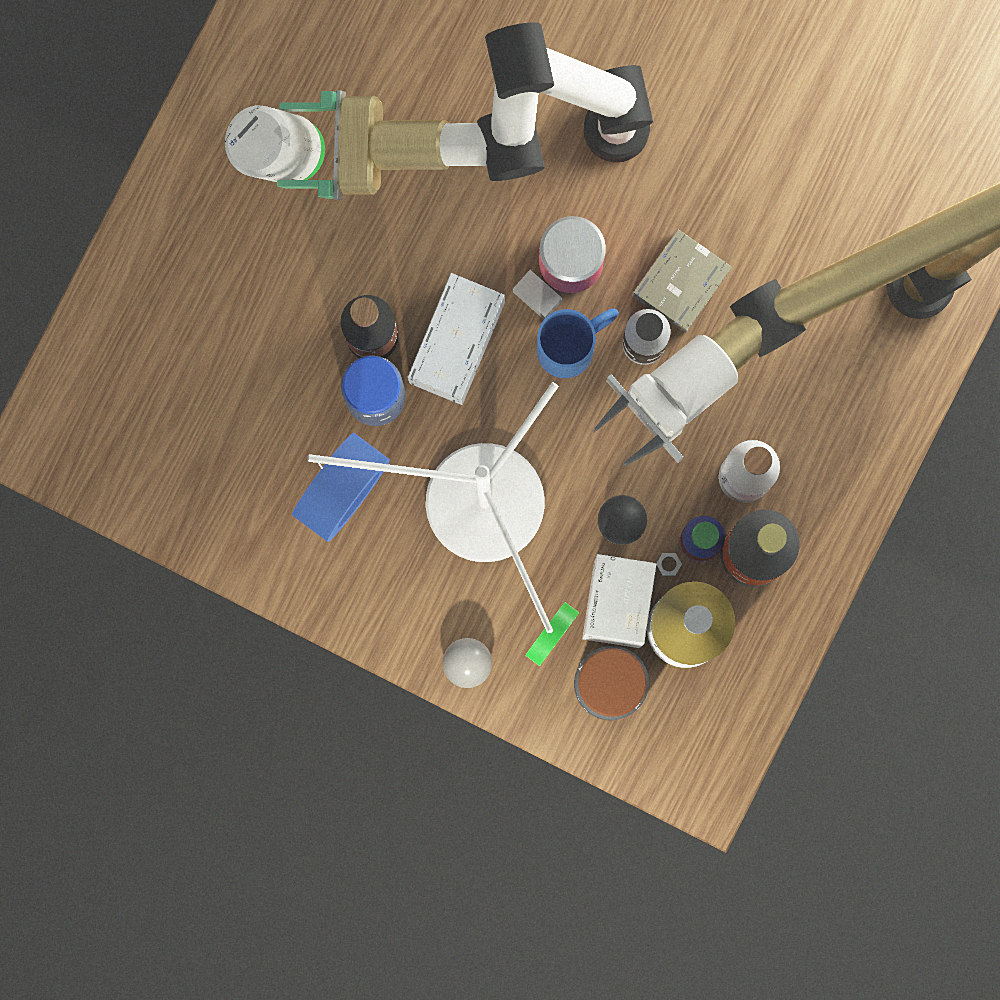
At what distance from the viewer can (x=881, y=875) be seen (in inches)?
193.65

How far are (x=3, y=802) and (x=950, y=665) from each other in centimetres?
131.5

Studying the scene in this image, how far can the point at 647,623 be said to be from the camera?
405.9cm

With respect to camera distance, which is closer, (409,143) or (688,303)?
(409,143)

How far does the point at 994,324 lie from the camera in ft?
16.315

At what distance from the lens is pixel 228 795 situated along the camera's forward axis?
16.172ft

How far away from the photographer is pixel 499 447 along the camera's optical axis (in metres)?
4.104

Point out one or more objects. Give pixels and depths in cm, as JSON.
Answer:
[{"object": "jar", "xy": [373, 390], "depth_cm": 399.0}]

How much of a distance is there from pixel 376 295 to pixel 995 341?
1.180 metres

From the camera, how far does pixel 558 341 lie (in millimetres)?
4123

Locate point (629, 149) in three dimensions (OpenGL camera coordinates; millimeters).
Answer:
(148, 401, -4107)

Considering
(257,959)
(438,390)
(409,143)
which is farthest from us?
(257,959)

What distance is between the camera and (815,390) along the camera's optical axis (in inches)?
162.29

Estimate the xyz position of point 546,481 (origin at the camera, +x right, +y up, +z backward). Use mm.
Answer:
(53, 21, -4115)

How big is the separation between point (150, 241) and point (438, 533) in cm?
47.5

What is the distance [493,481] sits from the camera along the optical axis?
4102mm

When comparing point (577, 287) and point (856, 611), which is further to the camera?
point (856, 611)

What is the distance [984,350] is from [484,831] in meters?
0.959
